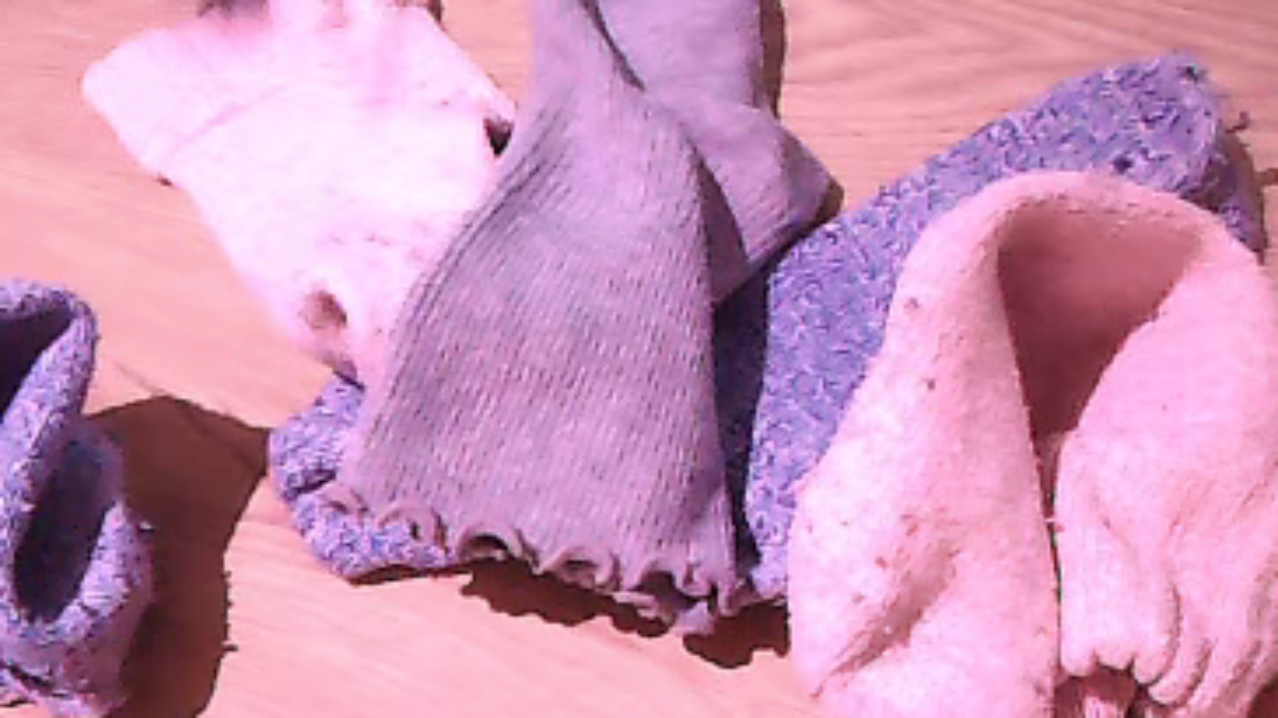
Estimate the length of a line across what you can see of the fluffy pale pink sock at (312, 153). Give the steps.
Actual size ≈ 8.7 cm
Endpoints: (219, 234), (447, 37)
Apparent size = sqrt((447 - 219)^2 + (234 - 37)^2) = 301 px
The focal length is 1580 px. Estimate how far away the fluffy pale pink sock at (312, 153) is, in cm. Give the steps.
Distance from the camera = focal length * actual size / apparent size = 1580 * 8.7 / 301 = 45.7 cm
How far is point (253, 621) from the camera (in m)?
0.355
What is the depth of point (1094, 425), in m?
0.299
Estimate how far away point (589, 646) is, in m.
0.333
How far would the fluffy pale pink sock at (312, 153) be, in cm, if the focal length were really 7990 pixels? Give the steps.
Distance from the camera = focal length * actual size / apparent size = 7990 * 8.7 / 301 = 230.9 cm
